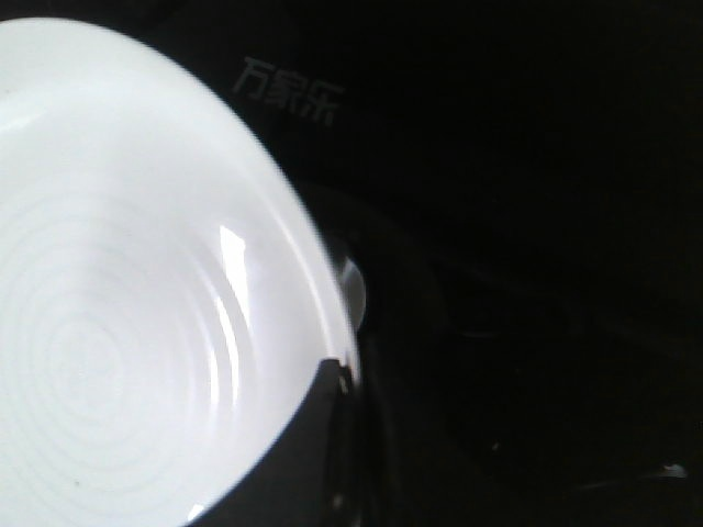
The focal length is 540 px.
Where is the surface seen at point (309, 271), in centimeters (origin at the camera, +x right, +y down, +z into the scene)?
(-0.9, 0.5, 12.9)

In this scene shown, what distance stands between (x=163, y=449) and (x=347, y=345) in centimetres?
6.1

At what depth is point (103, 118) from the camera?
0.462ft

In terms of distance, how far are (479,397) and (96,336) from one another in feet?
0.38

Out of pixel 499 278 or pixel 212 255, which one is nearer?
pixel 212 255

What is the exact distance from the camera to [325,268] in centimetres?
13.2

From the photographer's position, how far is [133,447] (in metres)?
0.14

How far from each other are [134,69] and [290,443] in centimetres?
10.1

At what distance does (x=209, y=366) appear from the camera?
0.447ft

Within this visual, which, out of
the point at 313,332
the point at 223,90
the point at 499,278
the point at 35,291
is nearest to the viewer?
the point at 313,332

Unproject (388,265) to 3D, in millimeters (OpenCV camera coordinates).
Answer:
(14, 5, 185)

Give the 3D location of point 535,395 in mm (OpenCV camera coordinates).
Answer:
(58, 45, 167)

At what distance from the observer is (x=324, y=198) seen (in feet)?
0.60

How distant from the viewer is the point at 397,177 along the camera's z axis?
0.19m

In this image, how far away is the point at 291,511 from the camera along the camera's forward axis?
6.4 cm

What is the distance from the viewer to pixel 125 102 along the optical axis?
13.8 cm

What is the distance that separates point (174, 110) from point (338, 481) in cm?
10.1

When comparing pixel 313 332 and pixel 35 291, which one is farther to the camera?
pixel 35 291

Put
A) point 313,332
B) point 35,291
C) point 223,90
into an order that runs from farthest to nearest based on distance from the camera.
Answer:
point 223,90, point 35,291, point 313,332

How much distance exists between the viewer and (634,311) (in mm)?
163

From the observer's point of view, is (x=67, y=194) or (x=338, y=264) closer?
(x=67, y=194)

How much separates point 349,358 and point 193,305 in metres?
0.05

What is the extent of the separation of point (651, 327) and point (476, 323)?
50 millimetres
